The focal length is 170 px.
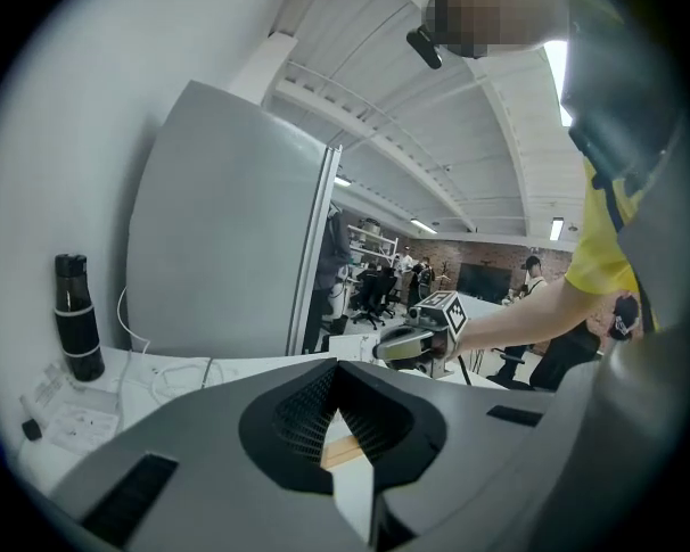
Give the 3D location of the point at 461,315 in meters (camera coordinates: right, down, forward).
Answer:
(0.213, 0.073, 0.278)

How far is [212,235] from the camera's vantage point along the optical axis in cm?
36.3

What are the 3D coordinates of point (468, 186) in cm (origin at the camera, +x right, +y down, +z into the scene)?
(226.2, -162.6, 254.2)

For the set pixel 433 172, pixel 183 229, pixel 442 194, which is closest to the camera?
pixel 183 229

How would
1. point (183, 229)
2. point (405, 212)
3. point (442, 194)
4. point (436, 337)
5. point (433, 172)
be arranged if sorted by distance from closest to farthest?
point (436, 337), point (183, 229), point (433, 172), point (442, 194), point (405, 212)

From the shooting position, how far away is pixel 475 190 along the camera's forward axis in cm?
258.9

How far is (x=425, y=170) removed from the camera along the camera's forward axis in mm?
2520

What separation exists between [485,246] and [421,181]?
2640 millimetres

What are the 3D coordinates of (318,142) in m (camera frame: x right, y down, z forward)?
(-0.092, -0.470, 0.510)

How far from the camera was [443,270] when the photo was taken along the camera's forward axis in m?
4.138

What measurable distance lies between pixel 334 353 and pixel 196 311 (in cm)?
40.0

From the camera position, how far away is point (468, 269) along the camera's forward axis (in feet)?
12.420

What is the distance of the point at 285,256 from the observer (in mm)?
525

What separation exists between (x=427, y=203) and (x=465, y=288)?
226.2 centimetres

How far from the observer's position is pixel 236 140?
338 mm

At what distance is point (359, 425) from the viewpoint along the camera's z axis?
0.075 m

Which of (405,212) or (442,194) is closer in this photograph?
(442,194)

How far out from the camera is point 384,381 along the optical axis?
0.236 feet

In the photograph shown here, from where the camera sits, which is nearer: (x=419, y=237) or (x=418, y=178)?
(x=418, y=178)

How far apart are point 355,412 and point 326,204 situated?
0.593 metres

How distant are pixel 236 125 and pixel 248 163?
11.7 centimetres

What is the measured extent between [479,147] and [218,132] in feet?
9.210

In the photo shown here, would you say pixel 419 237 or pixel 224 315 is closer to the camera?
pixel 224 315
